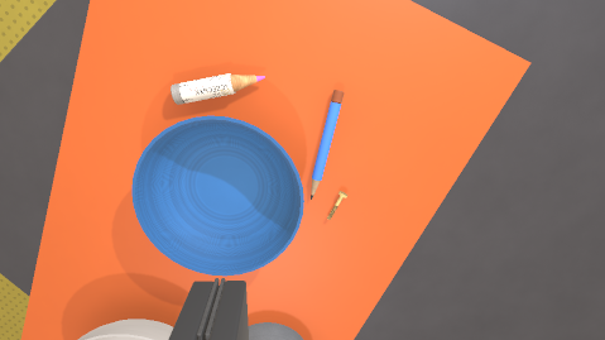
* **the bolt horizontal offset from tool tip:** right by 0.08 m
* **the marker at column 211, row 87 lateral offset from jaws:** left by 0.04 m
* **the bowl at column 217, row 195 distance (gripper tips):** 0.25 m
